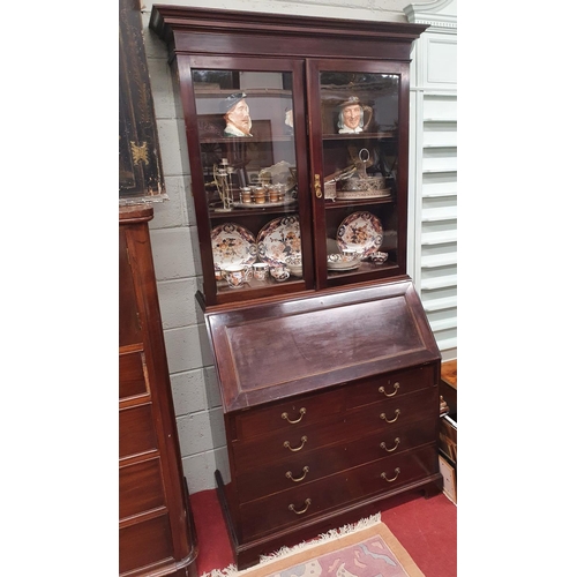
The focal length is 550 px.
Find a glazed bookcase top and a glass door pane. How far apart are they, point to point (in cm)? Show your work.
Glazed bookcase top: pixel (293, 148), depth ~ 225.0 cm
Glass door pane: pixel (250, 178), depth ~ 234.0 cm
Offset in the image plane ~ 20.9 cm
Depth offset = 234.0 - 225.0 = 9.0 cm
Total distance = sqrt(offset in the image plane**2 + depth offset**2) = sqrt(20.9**2 + 9.0**2) = 22.8 cm
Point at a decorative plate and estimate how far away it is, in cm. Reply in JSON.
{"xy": [279, 240], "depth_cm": 248.1}
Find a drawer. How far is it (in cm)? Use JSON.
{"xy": [335, 429], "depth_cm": 227.2}
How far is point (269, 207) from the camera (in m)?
2.352
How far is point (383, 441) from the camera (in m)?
2.396
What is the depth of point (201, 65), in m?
2.025
